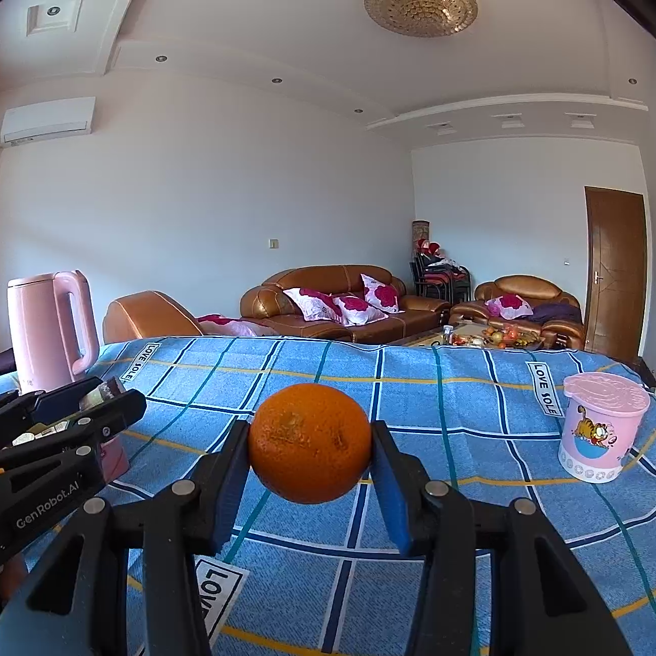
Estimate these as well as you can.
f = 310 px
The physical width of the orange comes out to 42 mm.
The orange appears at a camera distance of 97 mm.
